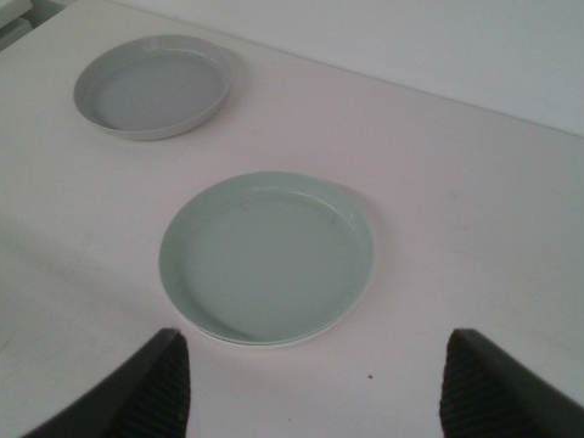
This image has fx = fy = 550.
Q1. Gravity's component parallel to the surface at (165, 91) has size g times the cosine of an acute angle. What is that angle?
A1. 89 degrees

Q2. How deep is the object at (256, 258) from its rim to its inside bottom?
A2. 1.8 centimeters

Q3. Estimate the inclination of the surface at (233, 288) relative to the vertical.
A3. 88 degrees

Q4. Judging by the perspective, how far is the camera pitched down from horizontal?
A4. 51 degrees

